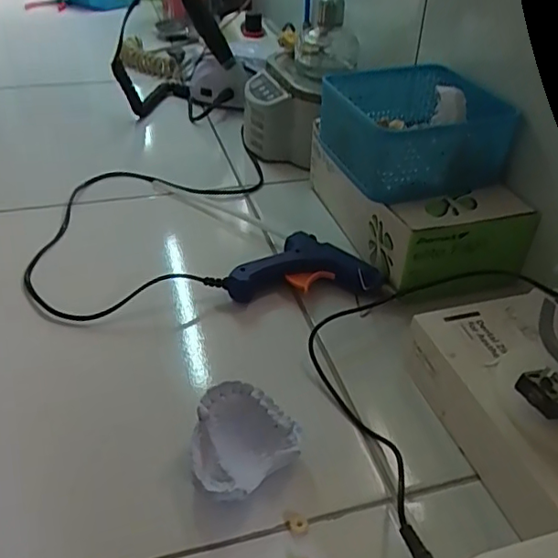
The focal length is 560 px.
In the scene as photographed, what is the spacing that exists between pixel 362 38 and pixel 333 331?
427 millimetres

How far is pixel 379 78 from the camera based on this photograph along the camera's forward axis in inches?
21.42

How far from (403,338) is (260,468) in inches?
6.10

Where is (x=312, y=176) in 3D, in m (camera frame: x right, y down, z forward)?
(0.038, -0.116, 0.631)

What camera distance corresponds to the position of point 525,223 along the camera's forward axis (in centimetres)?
45.0

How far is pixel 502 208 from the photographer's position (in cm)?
45.7

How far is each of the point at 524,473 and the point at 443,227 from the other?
0.191 metres

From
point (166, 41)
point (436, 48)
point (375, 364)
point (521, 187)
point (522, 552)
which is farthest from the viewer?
point (166, 41)

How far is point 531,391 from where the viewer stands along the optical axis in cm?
29.4

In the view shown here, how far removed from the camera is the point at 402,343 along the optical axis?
16.36 inches

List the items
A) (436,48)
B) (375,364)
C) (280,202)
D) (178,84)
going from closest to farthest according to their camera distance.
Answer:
(375,364) → (280,202) → (436,48) → (178,84)

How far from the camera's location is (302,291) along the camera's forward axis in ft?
1.554

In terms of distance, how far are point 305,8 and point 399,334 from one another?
673 mm

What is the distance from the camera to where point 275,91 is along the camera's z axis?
0.665 meters

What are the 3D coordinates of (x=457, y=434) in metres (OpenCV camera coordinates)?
(0.114, 0.100, 0.358)

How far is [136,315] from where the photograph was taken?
1.496 feet

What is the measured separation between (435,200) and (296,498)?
0.264 meters

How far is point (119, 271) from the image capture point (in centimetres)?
72.4

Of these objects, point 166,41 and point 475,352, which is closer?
point 475,352

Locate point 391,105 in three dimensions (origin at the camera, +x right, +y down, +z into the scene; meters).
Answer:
(0.114, -0.177, 0.572)

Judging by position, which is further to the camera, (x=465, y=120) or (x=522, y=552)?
(x=465, y=120)

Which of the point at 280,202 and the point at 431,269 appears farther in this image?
the point at 280,202

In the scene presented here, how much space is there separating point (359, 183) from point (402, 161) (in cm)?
4.9
